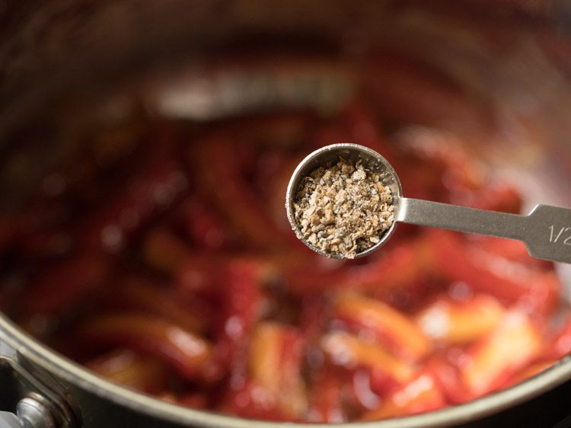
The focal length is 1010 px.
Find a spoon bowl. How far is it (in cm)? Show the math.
Location: (331, 159)
Edges: (285, 196), (395, 173)
Size in the image = sqrt((395 - 285)^2 + (196 - 173)^2) = 112 px
Actual size ≈ 2.2 cm
Depth = focal length * actual size / size in the image = 1010 * 2.2 / 112 = 19.8 cm
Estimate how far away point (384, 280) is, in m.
0.303
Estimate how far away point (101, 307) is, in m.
0.300
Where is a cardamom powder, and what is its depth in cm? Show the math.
Location: (343, 209)
Edges: (294, 211), (393, 206)
Size in the image = sqrt((393 - 294)^2 + (211 - 206)^2) = 99 px
Actual size ≈ 2.0 cm
Depth = focal length * actual size / size in the image = 1010 * 2.0 / 99 = 20.4 cm
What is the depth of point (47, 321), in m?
0.297
